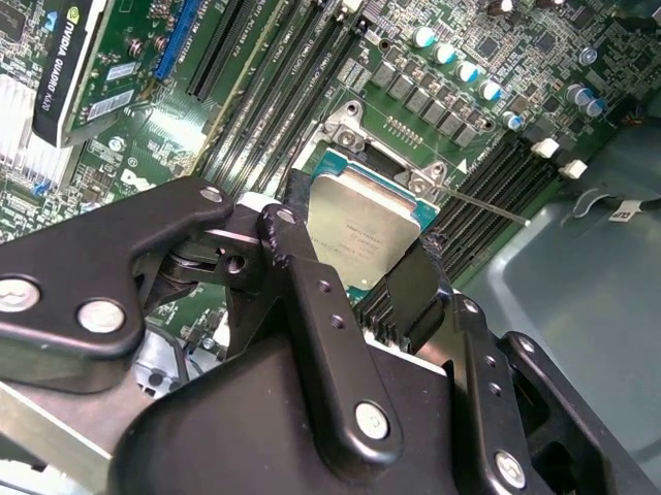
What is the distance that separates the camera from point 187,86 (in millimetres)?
199

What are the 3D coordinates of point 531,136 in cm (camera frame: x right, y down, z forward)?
(9.5, -5.1, 19.1)

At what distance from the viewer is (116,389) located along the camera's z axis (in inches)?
2.39

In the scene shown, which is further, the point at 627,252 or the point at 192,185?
the point at 627,252

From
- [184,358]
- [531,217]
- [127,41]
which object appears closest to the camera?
[127,41]

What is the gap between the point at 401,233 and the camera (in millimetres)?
145

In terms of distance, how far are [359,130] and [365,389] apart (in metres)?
0.164

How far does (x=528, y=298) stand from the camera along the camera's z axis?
0.212 metres

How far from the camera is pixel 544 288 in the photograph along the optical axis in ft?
0.676

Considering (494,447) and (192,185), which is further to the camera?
(192,185)

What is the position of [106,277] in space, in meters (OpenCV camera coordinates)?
(-0.036, 0.005, 0.066)

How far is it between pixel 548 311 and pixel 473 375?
13.4 cm

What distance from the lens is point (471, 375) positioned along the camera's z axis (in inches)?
3.38

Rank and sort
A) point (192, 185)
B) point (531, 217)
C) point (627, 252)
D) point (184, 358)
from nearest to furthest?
point (192, 185) → point (627, 252) → point (531, 217) → point (184, 358)

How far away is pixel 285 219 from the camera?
0.108m

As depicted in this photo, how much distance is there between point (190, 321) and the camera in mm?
272

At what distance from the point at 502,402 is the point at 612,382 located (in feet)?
0.342

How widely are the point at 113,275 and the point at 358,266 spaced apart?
0.331ft

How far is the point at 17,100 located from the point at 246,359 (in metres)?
0.204

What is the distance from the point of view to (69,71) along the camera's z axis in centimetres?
13.1

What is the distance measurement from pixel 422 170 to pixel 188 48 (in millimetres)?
131

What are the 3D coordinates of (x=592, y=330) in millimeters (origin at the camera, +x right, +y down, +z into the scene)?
(112, 36, 172)

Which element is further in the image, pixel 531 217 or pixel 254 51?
pixel 531 217
